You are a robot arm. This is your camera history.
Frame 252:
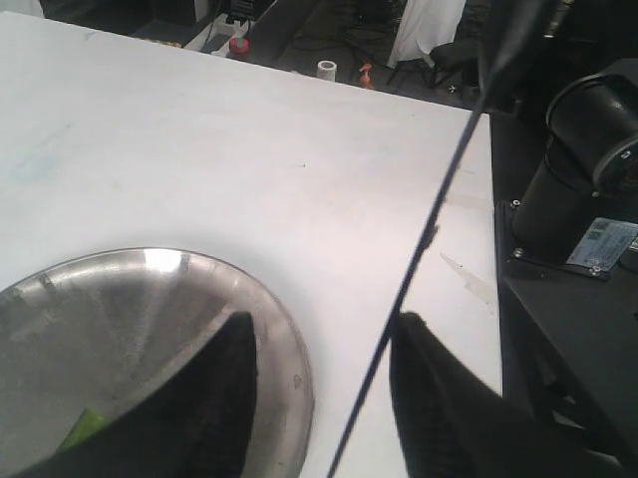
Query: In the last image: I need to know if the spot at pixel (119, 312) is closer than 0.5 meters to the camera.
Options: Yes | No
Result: Yes
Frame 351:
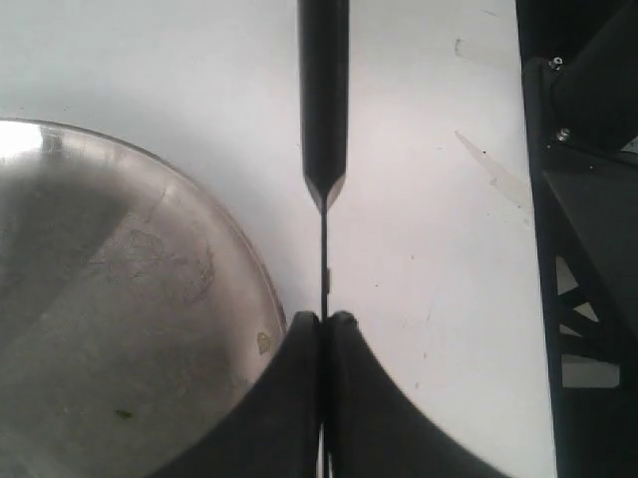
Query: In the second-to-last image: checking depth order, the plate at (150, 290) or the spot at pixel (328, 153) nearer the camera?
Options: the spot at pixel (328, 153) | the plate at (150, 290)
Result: the plate at (150, 290)
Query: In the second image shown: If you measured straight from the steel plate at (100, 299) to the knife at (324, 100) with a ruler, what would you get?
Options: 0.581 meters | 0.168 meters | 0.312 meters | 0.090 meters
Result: 0.168 meters
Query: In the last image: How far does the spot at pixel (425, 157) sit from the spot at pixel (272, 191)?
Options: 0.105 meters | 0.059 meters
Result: 0.105 meters
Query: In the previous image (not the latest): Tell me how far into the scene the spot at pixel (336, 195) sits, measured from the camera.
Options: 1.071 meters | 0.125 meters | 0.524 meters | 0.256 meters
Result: 0.524 meters
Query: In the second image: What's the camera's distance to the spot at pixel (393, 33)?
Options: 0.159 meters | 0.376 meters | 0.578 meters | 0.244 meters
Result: 0.376 meters
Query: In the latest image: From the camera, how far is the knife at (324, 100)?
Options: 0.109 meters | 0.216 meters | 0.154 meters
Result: 0.109 meters
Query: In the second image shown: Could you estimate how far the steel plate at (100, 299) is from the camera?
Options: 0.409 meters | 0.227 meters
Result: 0.227 meters
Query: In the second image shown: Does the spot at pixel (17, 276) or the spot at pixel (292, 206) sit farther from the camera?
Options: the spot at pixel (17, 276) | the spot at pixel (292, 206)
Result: the spot at pixel (292, 206)
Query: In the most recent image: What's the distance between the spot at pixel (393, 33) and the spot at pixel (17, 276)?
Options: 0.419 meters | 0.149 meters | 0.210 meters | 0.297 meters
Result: 0.297 meters
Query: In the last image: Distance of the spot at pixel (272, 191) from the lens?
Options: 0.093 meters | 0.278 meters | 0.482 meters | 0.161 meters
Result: 0.278 meters
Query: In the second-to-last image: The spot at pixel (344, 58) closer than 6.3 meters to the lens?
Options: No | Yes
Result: Yes
